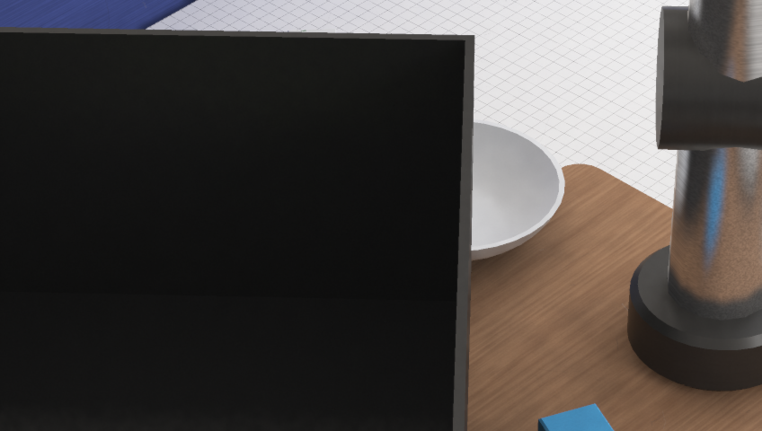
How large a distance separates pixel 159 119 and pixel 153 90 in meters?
0.02

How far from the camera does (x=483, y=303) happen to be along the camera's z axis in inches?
55.30

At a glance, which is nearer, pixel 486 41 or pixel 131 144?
pixel 131 144

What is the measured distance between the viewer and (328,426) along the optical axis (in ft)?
4.34

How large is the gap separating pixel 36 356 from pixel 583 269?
0.977 feet

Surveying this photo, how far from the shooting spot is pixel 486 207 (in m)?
1.46

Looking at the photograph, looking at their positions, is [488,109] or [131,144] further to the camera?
[488,109]

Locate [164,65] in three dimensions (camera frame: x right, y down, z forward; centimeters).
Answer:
(-10.8, -7.5, 131.6)

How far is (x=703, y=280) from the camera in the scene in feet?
4.35

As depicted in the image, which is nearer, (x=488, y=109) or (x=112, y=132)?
(x=112, y=132)

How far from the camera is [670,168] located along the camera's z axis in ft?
4.92

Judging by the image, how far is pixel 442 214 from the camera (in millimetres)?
1366

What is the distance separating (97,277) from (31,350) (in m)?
0.06

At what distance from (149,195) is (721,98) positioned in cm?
30.9

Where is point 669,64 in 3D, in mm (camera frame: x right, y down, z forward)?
(137, -72, 1247)

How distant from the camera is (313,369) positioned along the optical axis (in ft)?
4.46

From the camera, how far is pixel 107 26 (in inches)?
62.74

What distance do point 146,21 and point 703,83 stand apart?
0.48 meters

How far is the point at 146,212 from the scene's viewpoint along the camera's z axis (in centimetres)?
137.4

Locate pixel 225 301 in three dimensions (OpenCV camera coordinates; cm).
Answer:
(-8.3, 4.6, 140.3)

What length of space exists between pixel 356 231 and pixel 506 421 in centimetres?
13.1
